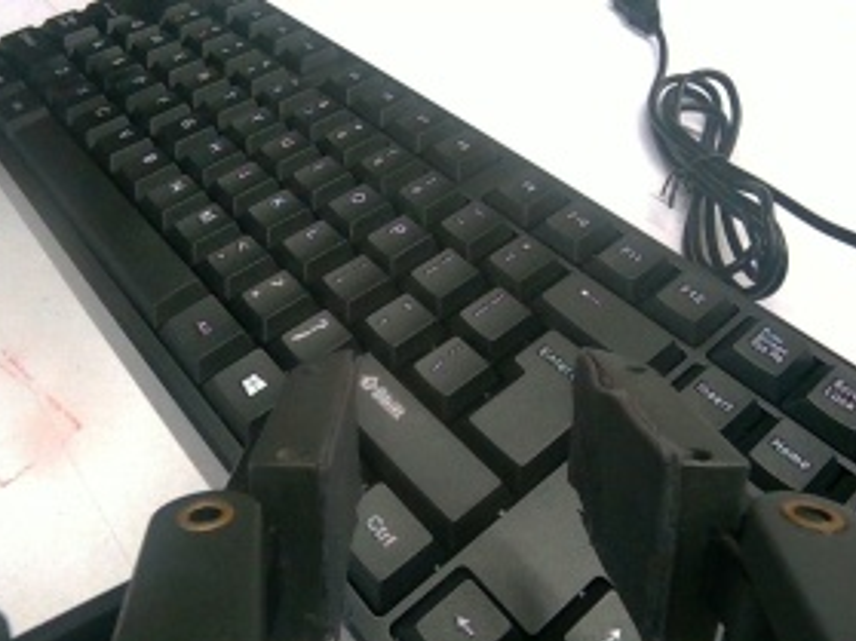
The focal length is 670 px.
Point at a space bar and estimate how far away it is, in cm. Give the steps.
Location: (158, 280)
Edge pixels: (81, 233), (124, 199)
Apparent size = √((124 - 81)² + (233 - 199)²) = 55 px
True size ≈ 1.6 cm
Depth = focal length × true size / apparent size = 670 × 1.6 / 55 = 19.5 cm
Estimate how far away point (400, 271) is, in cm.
17.9
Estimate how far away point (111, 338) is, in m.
0.19
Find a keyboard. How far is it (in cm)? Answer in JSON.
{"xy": [293, 219], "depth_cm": 19.1}
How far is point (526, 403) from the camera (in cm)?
15.0
